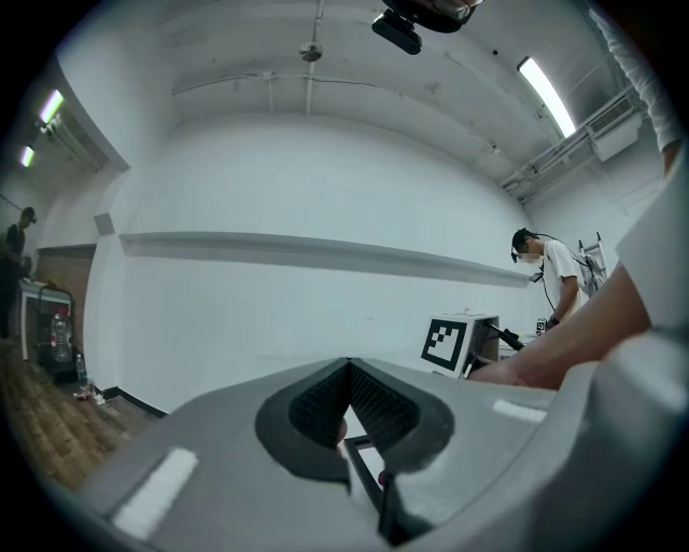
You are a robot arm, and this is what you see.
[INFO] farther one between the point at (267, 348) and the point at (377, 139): The point at (377, 139)
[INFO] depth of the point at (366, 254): 119.7 cm
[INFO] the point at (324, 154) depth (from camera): 117.8 cm
